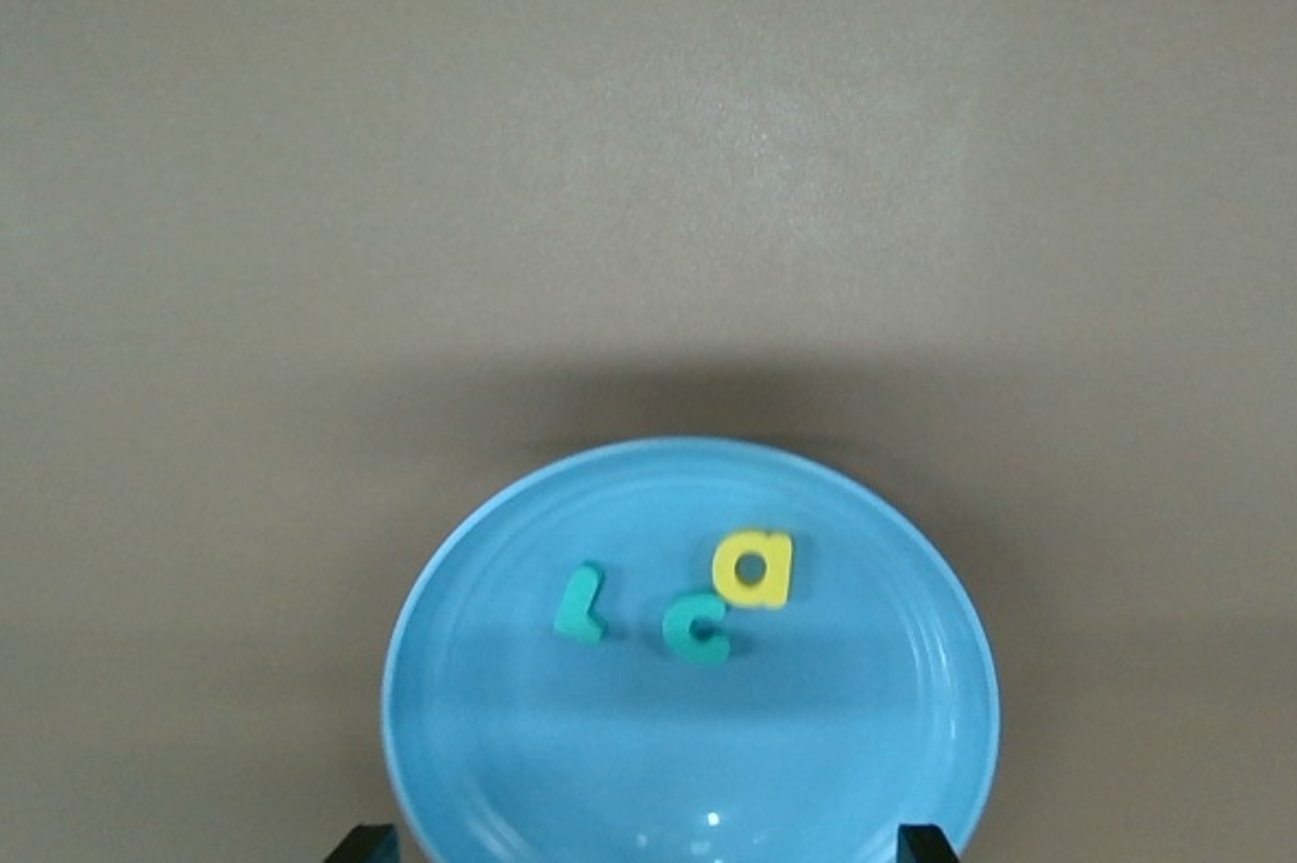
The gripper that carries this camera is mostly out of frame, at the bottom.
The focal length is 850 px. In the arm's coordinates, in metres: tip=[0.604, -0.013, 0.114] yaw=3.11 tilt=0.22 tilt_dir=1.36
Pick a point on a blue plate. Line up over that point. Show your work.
Blue plate: pixel (670, 820)
Going straight down, the gripper lands at: (685, 611)
Gap right in the picture ≈ -0.007 m
Gap up in the picture ≈ -0.082 m
Picture right, in the arm's axes = (cos(yaw), sin(yaw)) = (cos(3.11), sin(3.11)) = (-1.000, 0.032)
Picture up, in the arm's axes = (-sin(yaw), cos(yaw)) = (-0.032, -1.000)
Move = gap right × picture right + gap up × picture up = -0.007 × (-1.000, 0.032) + (-0.082) × (-0.032, -1.000) = (0.010, 0.082) m
Target = tip + move = (0.604, -0.013) + (0.010, 0.082) = (0.614, 0.069) m
Distance to move = √(0.010² + 0.082²) = 0.083 m
Lined up before moving (within 0.02 m)? 0.083 ≥ 0.02, so no
